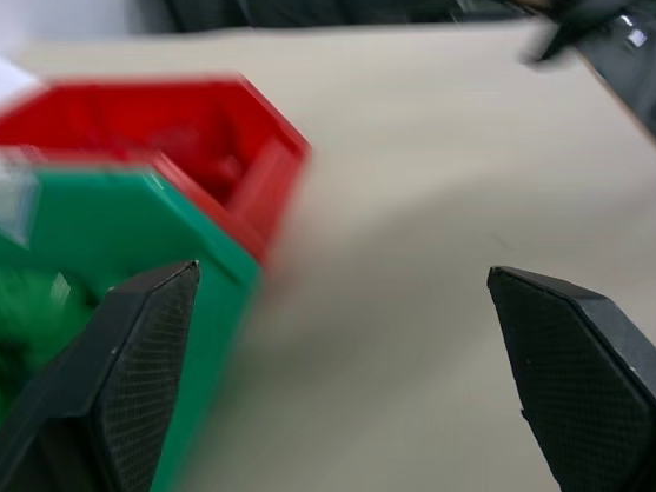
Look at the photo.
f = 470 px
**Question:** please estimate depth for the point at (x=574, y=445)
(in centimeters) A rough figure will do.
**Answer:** 7

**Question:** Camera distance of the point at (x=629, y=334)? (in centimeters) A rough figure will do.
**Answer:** 7

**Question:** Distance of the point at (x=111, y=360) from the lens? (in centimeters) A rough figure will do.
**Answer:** 6

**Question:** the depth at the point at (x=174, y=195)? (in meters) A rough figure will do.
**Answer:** 0.19

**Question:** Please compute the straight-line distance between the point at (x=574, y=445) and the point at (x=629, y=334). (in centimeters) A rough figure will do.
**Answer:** 2

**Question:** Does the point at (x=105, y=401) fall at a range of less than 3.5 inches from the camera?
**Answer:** yes

